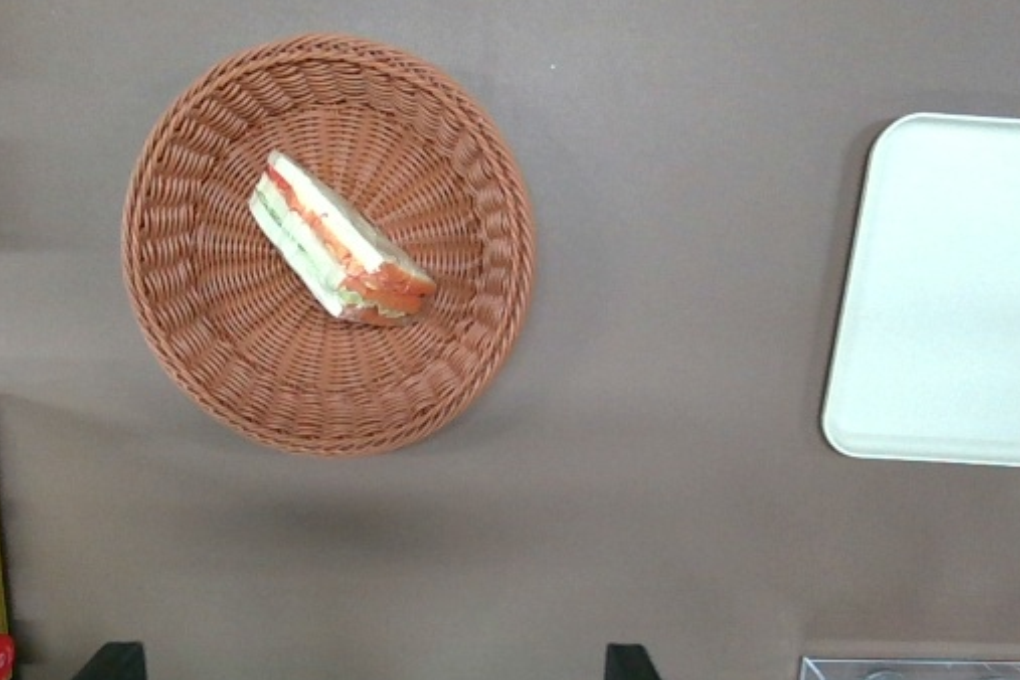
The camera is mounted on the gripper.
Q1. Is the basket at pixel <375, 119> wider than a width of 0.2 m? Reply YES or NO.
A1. YES.

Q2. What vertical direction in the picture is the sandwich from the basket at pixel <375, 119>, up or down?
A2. Down.

